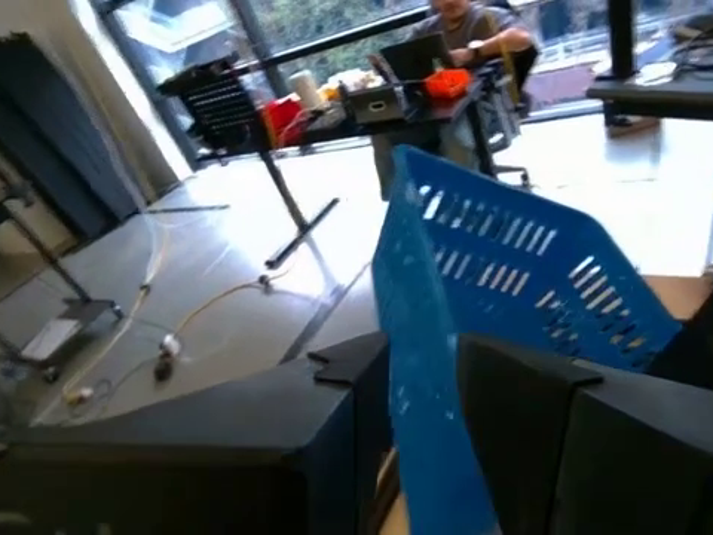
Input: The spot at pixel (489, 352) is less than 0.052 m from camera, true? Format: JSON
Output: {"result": false}
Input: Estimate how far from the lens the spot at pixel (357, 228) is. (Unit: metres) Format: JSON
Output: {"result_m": 2.857}
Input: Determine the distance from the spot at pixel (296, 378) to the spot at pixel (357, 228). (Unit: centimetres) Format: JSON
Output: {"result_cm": 280.3}
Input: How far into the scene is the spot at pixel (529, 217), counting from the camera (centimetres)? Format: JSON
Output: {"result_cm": 26.8}
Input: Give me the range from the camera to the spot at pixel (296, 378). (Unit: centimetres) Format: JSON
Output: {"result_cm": 6.5}
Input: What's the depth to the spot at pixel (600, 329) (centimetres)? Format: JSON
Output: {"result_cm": 24.4}
